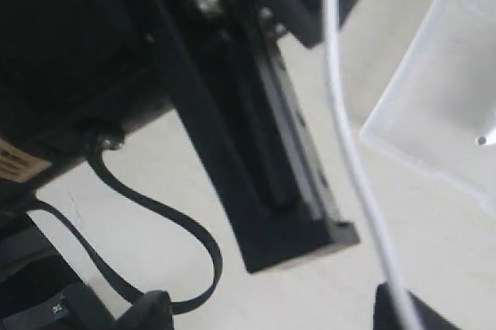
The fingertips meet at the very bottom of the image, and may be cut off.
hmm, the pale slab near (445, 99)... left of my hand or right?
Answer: Right.
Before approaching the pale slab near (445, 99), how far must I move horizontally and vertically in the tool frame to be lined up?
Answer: Right by 0.087 m; up by 0.043 m.
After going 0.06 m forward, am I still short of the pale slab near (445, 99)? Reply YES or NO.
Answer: YES.
